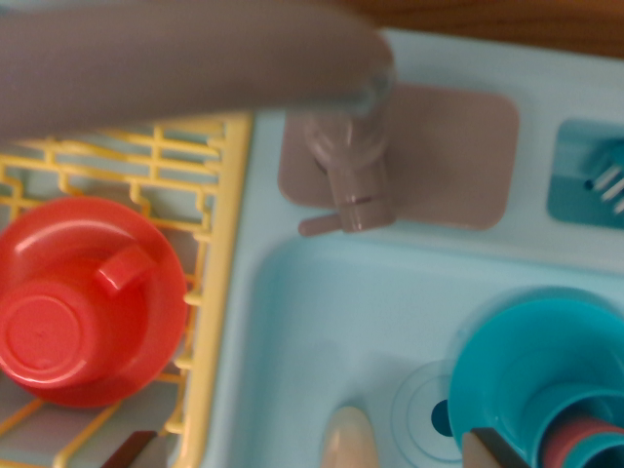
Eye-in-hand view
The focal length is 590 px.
Of the drain at x=434, y=414 and the mauve plate at x=457, y=156, is the latter farther from the camera? Yes or no?
No.
The spot at pixel x=159, y=66 is how far from the camera? Roughly is fine. Reply in plain English.
75 mm or so.
How much farther into the scene does the red plate at x=145, y=341 lie than the tap at x=352, y=166? Roughly is fine. Reply in plain English.
109 mm more distance.
how much further back is the teal bowl at x=526, y=370 compared to the yellow rack at x=219, y=292
Roughly is fine. Reply in plain English.
It's 57 mm farther away.
More than 560 mm between the camera and the spot at pixel x=586, y=436? Yes or no?
No.
If I'm looking through this camera, how far away is the spot at pixel x=246, y=200? Roughly is fine. Reply in plain English.
The camera is 232 mm from the spot at pixel x=246, y=200.
